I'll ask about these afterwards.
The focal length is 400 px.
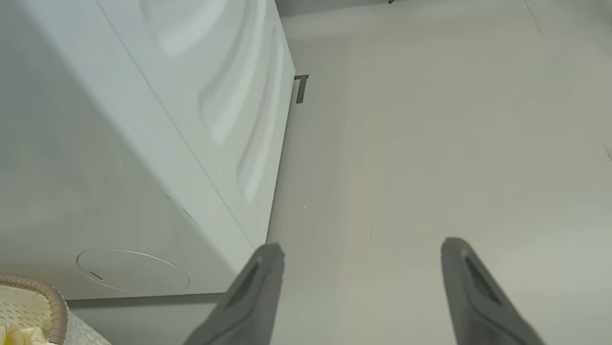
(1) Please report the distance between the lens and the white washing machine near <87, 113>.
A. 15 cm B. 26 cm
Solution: B. 26 cm
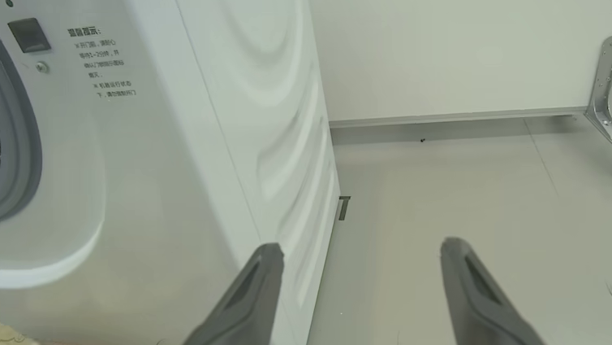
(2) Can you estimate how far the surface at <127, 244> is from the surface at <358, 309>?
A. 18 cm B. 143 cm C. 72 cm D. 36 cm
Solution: D. 36 cm
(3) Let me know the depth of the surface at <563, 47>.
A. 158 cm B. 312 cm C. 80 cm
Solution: C. 80 cm
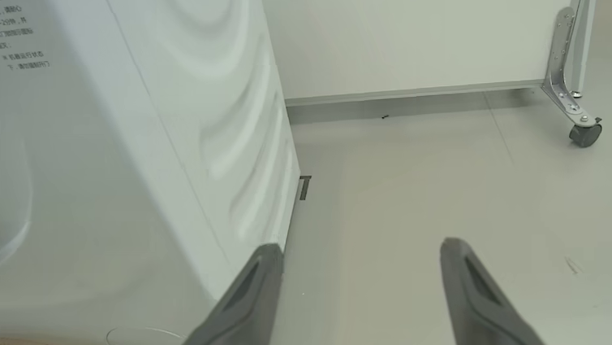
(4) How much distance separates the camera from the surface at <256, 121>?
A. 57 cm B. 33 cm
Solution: A. 57 cm
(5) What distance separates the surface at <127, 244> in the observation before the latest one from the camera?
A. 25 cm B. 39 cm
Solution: B. 39 cm
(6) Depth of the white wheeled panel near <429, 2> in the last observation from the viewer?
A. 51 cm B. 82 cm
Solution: B. 82 cm
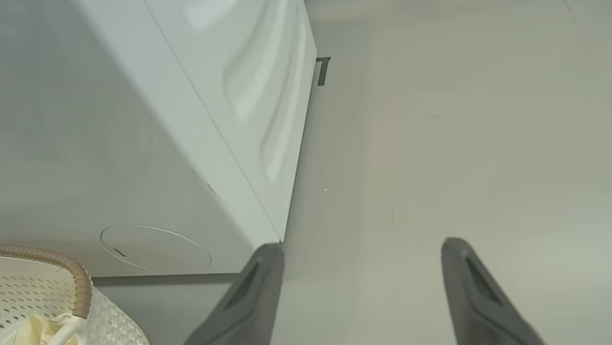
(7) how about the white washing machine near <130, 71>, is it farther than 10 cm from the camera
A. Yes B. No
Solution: A. Yes
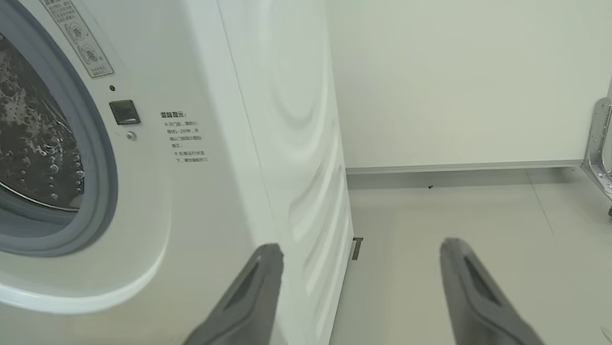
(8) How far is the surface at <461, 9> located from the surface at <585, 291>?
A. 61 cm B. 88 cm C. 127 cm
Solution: A. 61 cm
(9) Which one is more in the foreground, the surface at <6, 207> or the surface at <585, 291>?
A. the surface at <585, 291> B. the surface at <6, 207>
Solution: B. the surface at <6, 207>
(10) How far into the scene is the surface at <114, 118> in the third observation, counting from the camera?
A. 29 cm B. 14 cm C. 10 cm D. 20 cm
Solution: A. 29 cm
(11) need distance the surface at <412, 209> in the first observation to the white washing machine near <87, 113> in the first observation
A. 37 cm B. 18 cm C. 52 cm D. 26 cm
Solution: A. 37 cm
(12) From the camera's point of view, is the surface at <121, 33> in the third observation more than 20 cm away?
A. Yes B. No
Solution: A. Yes
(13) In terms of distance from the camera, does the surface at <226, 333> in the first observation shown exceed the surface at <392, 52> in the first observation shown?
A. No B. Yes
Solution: A. No
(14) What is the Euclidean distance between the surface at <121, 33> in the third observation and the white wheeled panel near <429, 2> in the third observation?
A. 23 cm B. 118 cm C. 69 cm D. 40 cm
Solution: C. 69 cm
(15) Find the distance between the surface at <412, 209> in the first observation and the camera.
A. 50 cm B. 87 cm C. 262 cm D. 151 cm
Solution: A. 50 cm
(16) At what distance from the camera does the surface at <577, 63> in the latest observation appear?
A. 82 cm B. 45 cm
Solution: A. 82 cm
